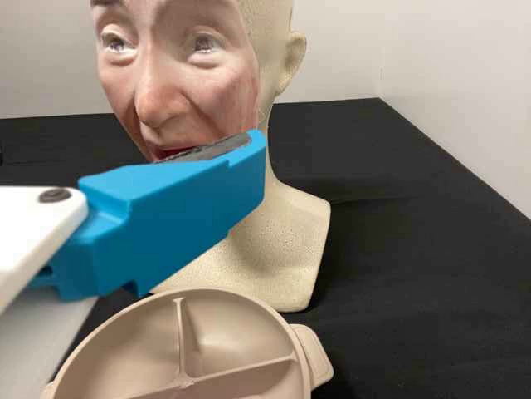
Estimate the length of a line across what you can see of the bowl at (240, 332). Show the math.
True size ≈ 18.6 cm
Edge pixels: (80, 343), (320, 343)
Apparent size = 320 - 80 = 240 px
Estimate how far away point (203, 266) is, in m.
0.366
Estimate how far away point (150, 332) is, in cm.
31.7
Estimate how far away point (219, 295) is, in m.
0.322
